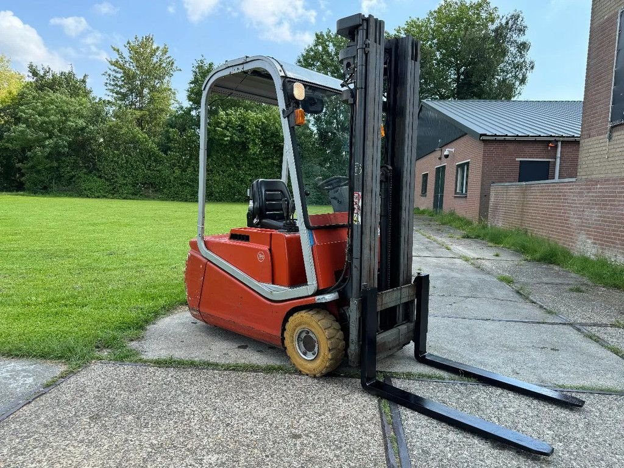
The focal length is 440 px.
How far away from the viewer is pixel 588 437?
2.72 meters

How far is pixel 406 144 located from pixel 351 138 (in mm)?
484

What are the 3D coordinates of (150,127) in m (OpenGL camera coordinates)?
(-15.93, 10.51, -43.66)

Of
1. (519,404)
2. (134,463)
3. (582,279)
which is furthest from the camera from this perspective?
(582,279)

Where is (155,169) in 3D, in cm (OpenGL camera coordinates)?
(-1240, 508, -3491)

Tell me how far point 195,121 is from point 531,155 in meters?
28.3

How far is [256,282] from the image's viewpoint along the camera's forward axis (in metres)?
3.73

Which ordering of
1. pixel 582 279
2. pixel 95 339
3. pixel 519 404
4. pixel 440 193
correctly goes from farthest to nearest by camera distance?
pixel 440 193 → pixel 582 279 → pixel 95 339 → pixel 519 404

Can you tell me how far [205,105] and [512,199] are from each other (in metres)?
11.1

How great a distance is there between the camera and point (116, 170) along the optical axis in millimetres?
35625

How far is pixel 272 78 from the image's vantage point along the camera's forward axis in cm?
368

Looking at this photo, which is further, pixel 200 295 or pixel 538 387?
pixel 200 295

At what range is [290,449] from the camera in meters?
2.53

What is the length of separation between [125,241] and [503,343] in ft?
30.8

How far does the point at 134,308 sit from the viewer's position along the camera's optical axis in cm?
519

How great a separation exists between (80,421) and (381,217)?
2531mm

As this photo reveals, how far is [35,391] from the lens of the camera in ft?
10.3

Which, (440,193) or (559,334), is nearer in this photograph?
(559,334)

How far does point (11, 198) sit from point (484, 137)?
96.0 ft

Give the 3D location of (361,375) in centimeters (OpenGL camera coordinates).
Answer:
(36, -104, -324)

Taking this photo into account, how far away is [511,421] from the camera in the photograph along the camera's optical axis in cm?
290

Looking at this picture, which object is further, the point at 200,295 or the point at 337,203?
the point at 200,295

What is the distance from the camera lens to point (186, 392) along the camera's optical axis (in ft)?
10.4
